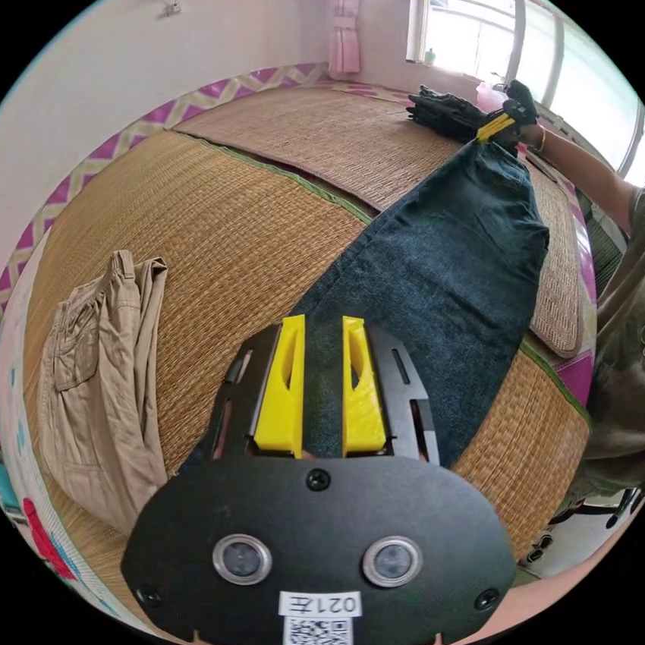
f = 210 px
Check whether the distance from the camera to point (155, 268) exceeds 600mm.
no

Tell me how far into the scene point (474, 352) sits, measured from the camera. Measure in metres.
Approximately 0.253m.

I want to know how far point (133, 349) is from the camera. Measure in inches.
9.7in from the camera.

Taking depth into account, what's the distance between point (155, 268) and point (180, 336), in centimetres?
Close to 15.7cm.

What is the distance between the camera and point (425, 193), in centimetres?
Estimated at 38.2cm.

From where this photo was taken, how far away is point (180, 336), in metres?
It's about 0.282m away.

